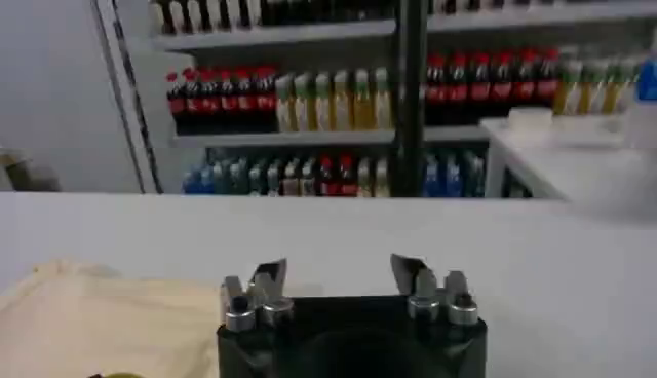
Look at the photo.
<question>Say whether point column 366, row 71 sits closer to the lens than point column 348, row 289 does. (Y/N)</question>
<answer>N</answer>
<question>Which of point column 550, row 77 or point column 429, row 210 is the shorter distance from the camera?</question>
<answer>Point column 429, row 210 is nearer.</answer>
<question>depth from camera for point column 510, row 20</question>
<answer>It's 105.4cm away.</answer>
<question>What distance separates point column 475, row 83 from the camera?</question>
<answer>113.7cm, roughly.</answer>
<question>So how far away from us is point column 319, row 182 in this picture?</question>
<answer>I'd say 132.3cm.</answer>
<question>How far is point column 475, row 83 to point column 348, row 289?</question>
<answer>Approximately 104.9cm.</answer>
